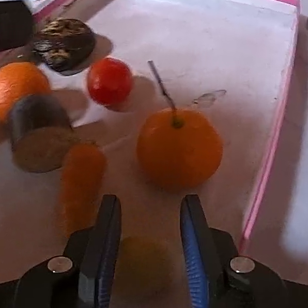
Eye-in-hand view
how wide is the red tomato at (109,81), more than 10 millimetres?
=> Yes.
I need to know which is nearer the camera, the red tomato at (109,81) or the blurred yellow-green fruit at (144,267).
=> Pretty sure it's the blurred yellow-green fruit.
